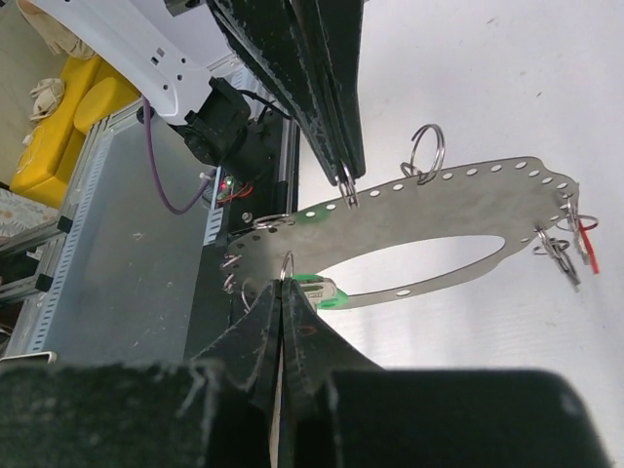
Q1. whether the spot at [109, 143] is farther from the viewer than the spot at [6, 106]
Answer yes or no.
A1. no

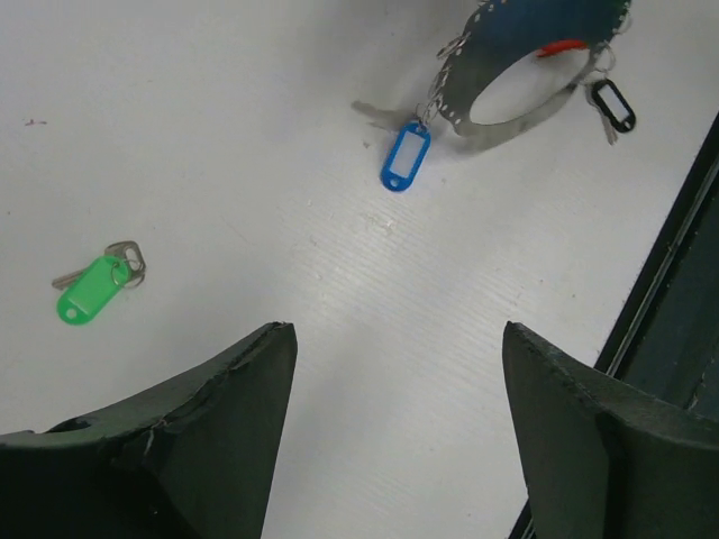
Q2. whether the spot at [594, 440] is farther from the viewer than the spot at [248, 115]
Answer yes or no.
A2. no

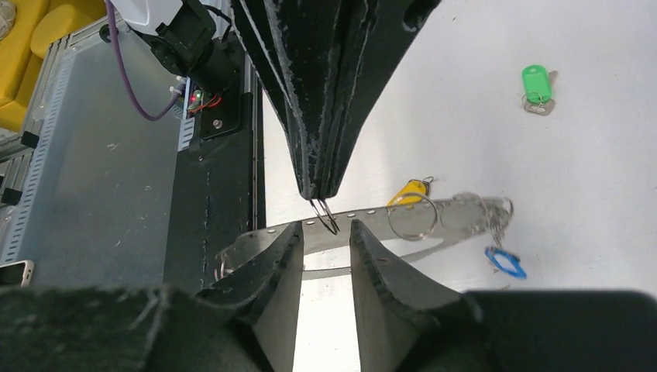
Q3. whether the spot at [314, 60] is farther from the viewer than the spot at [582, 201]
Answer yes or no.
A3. no

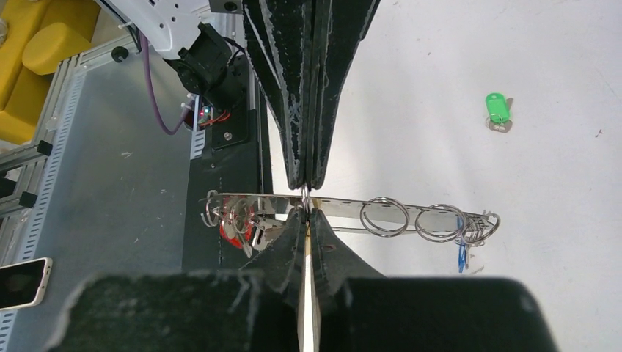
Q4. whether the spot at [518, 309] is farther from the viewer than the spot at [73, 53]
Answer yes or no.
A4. no

